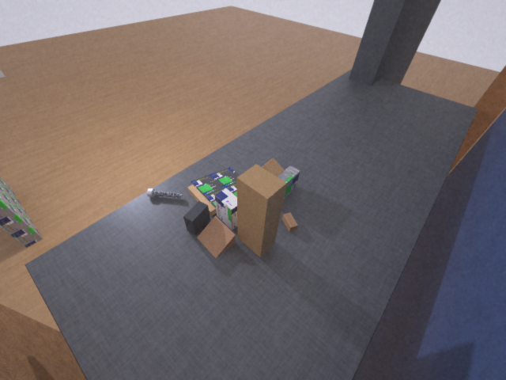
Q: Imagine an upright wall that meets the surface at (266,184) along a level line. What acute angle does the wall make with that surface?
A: about 90°
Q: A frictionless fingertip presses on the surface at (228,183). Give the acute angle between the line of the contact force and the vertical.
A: about 10°
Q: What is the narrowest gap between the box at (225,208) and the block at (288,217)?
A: about 11.3 cm
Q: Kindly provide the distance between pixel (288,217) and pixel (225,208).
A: about 17.6 cm
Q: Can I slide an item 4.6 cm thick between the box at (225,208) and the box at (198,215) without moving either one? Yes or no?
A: no
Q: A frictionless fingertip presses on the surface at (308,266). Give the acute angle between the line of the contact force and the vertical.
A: about 0°
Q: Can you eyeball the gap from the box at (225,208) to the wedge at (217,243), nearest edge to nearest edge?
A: about 1.8 cm
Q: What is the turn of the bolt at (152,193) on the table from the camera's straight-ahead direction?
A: about 86°
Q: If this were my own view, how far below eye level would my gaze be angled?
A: about 47°
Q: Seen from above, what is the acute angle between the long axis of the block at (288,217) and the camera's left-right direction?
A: about 70°
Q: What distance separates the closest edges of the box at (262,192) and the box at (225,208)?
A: about 2.6 cm
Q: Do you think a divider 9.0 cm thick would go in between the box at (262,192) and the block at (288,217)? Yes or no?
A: no
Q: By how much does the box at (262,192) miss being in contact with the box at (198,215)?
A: about 9.7 cm
